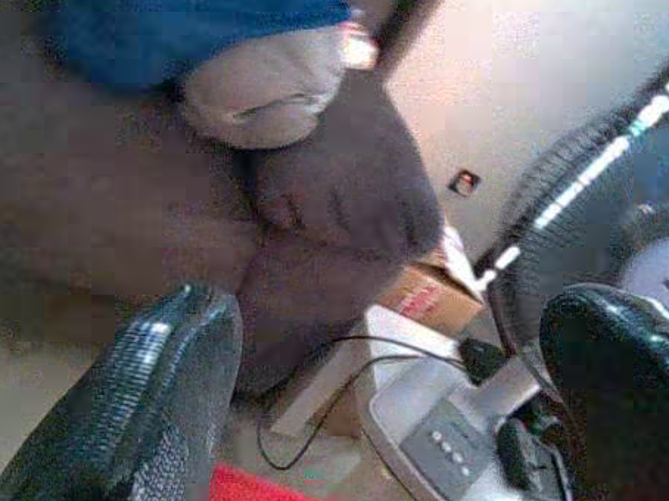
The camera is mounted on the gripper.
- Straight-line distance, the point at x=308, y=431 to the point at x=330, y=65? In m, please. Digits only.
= 0.664
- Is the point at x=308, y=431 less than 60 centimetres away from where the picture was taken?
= No.
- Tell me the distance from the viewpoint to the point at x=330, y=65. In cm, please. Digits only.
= 80.5
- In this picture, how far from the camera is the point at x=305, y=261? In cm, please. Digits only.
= 81.8
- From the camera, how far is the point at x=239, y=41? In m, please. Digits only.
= 0.745
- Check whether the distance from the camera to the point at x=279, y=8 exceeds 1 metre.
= No.
